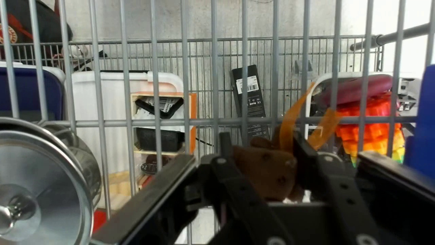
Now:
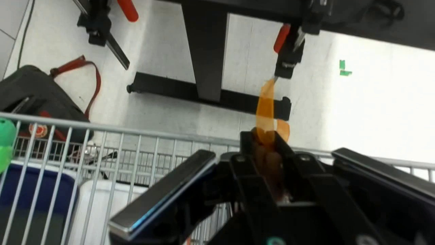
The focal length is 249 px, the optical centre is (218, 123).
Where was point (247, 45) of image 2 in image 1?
out of view
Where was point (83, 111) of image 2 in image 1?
[52, 8]
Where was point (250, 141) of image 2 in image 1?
on the gripper
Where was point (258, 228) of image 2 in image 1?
on the gripper
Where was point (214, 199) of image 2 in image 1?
on the gripper
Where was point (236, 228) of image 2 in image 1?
on the gripper
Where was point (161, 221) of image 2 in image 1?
on the gripper
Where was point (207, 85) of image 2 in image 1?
out of view
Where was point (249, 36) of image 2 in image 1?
out of view
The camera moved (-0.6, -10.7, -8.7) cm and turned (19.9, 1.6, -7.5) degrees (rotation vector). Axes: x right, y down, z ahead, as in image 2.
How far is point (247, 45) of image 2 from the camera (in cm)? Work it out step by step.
Match in image 1: out of view, so can't triangulate
Estimated depth ≈ 102.1 cm
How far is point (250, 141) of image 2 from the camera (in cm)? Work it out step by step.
Match in image 1: it moves with the camera, so can't triangulate
Estimated depth ≈ 15.4 cm
